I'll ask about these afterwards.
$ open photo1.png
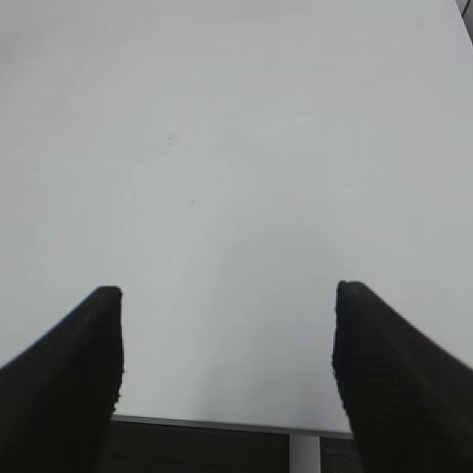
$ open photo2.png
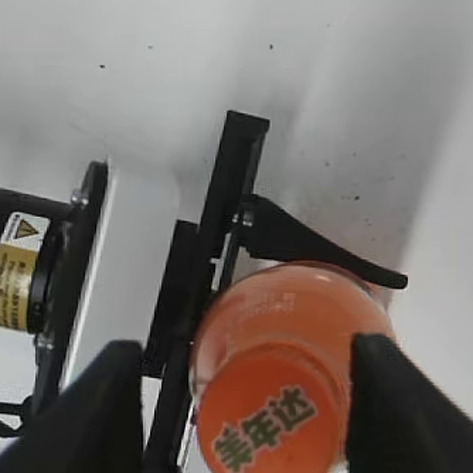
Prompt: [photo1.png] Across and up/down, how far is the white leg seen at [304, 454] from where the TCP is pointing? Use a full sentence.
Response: In the wrist camera view, aligning the jaws with the white leg seen at [304, 454] takes a move of 53 millimetres to the right and 223 millimetres down.

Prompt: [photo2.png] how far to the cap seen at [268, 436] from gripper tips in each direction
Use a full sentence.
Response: To land the fingertips on the cap seen at [268, 436], translate the gripper 4 millimetres to the right, 16 millimetres down and 6 millimetres forward.

